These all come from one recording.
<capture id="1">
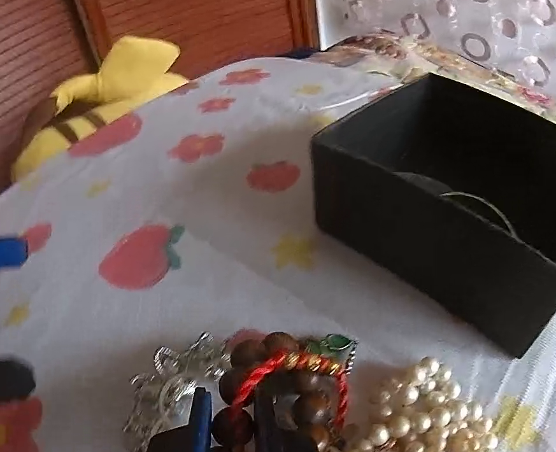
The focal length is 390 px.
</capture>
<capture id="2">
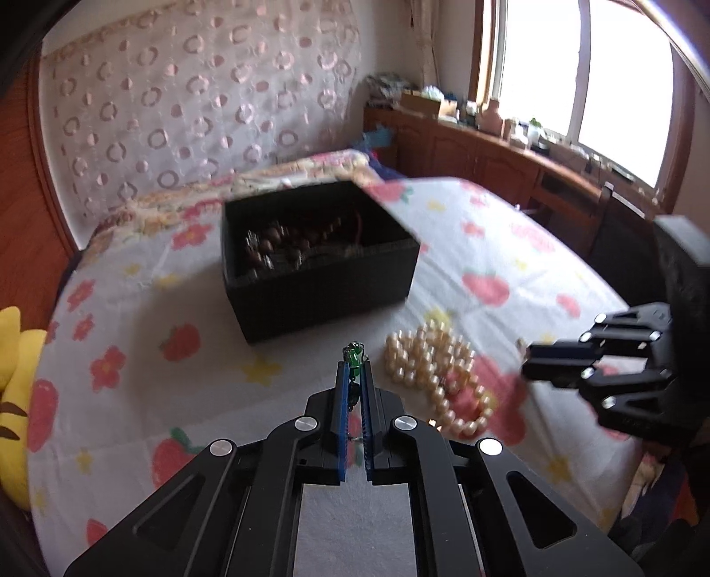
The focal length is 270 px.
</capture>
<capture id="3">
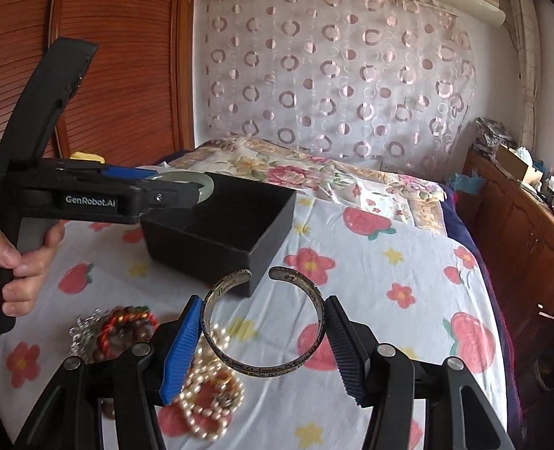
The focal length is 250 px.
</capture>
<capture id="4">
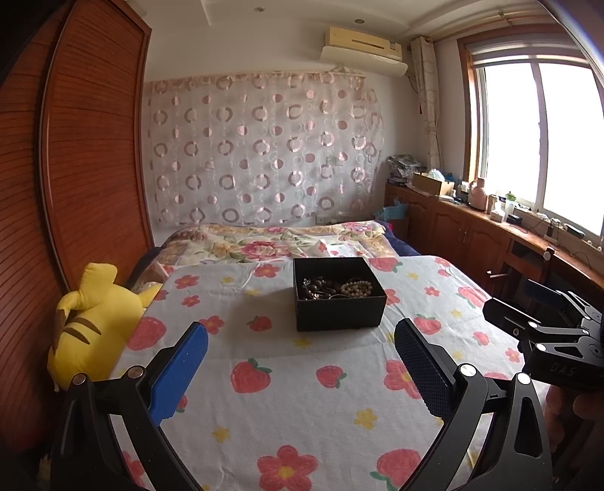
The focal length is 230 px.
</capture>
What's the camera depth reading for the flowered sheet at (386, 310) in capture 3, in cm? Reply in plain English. Close to 22.1 centimeters.
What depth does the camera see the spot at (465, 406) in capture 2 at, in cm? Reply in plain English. I'd say 15.3 centimeters.
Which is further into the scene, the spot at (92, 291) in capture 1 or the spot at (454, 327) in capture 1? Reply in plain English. The spot at (92, 291) in capture 1 is deeper.
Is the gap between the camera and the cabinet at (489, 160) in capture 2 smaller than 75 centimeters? Nope.
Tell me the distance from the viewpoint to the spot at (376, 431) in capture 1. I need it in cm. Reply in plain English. About 12.0 centimeters.
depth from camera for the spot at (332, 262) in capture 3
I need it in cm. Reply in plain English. Maybe 27.6 centimeters.
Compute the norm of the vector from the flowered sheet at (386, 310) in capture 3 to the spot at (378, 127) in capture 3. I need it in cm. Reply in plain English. Around 193.3 centimeters.
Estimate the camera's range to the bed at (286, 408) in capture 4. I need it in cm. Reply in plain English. 21.1 centimeters, roughly.
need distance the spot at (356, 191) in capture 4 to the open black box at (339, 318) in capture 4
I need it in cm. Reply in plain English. About 210.1 centimeters apart.
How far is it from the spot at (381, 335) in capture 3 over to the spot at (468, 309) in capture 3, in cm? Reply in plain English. About 13.5 centimeters apart.
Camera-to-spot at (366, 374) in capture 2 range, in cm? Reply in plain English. Its depth is about 10.8 centimeters.
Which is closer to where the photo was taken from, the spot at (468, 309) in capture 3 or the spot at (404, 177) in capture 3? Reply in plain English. the spot at (468, 309) in capture 3
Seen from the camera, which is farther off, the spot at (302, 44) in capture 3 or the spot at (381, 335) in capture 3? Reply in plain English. The spot at (302, 44) in capture 3, by depth.
